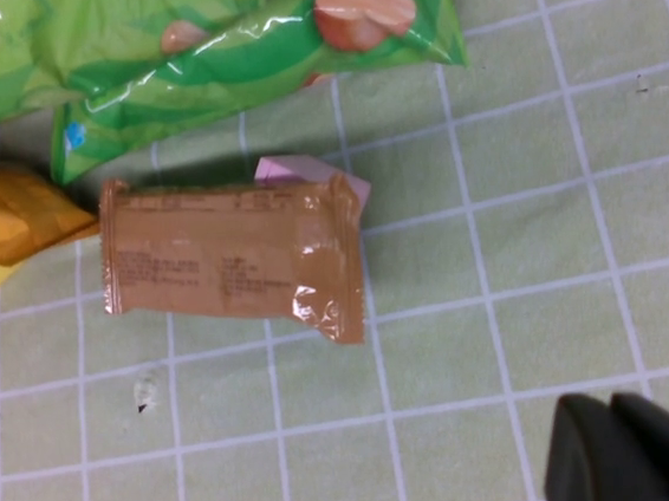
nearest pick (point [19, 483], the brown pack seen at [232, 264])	The brown pack seen at [232, 264].
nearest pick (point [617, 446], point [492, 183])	Point [617, 446].
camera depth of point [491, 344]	28.5 centimetres.
